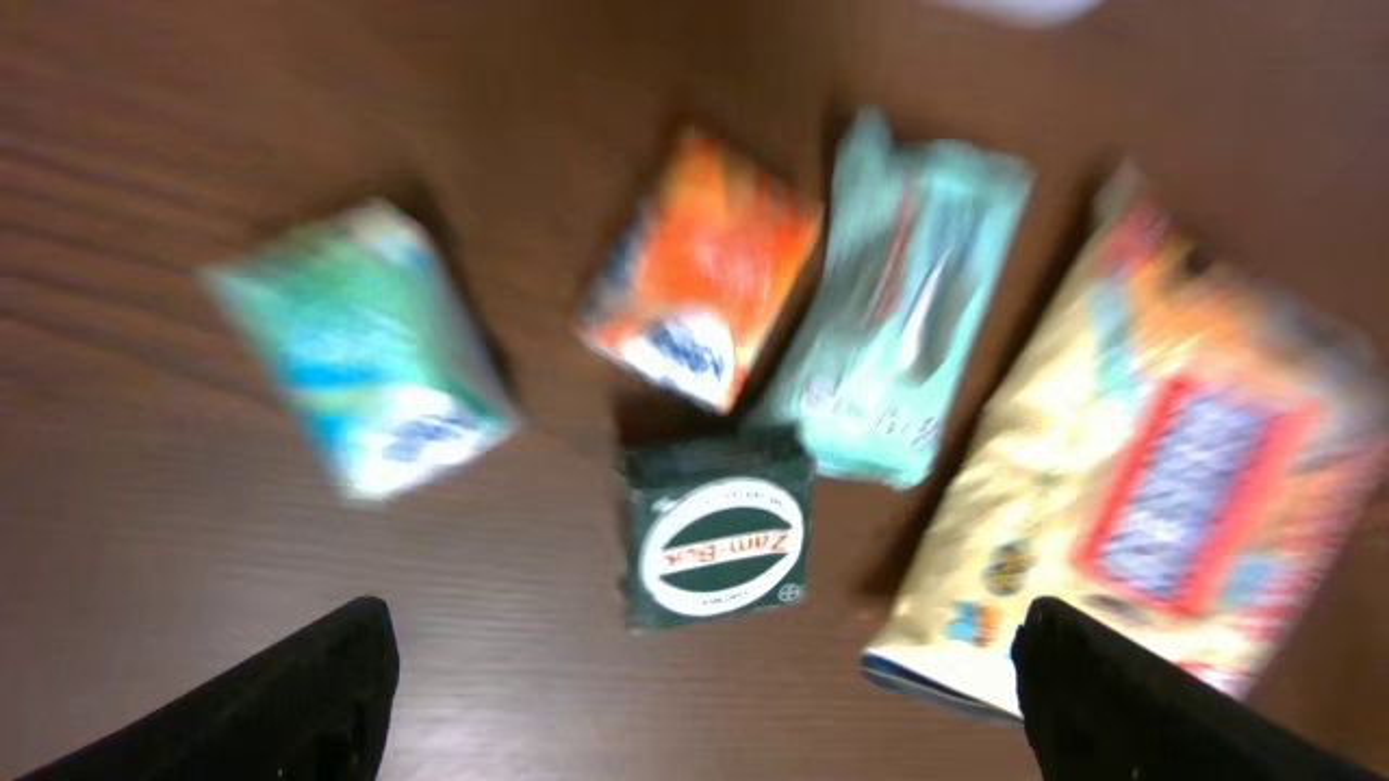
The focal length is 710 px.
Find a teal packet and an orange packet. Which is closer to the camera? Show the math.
Teal packet: pixel (339, 304), depth ≈ 19.0 cm
Orange packet: pixel (691, 289), depth ≈ 21.9 cm
Comparison: 19.0 < 21.9
Answer: teal packet
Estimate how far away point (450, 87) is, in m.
0.223
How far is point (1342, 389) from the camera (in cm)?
24.1
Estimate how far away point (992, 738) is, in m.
0.315
